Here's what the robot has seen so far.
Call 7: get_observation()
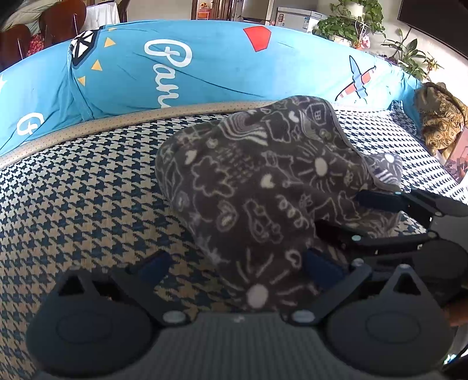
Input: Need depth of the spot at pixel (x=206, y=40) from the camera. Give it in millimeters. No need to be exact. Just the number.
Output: 303
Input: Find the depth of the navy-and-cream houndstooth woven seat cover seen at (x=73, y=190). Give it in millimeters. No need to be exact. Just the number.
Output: 216
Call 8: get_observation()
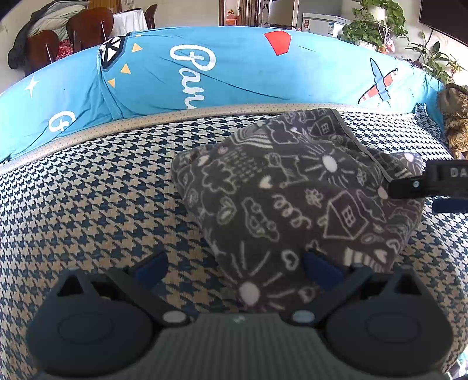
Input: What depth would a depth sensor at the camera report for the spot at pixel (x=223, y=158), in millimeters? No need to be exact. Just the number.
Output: 184
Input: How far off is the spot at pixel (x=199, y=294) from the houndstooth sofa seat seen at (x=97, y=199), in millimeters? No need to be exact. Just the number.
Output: 178
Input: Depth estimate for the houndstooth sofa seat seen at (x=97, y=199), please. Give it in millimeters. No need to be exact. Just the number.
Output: 235
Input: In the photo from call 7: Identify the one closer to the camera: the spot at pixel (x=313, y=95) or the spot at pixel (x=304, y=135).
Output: spot at pixel (x=304, y=135)
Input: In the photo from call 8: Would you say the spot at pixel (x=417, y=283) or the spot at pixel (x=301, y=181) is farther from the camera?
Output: spot at pixel (x=301, y=181)
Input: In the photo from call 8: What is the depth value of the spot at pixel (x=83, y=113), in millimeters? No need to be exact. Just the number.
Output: 316
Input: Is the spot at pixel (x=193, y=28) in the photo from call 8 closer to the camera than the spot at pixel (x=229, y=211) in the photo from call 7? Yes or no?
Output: No.
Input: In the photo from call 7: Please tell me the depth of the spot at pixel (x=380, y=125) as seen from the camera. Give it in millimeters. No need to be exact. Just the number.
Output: 454
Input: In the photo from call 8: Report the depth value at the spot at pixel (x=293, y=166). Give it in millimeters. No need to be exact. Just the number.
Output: 179
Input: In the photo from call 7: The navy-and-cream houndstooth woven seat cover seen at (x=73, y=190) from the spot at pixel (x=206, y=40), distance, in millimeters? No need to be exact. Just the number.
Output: 320
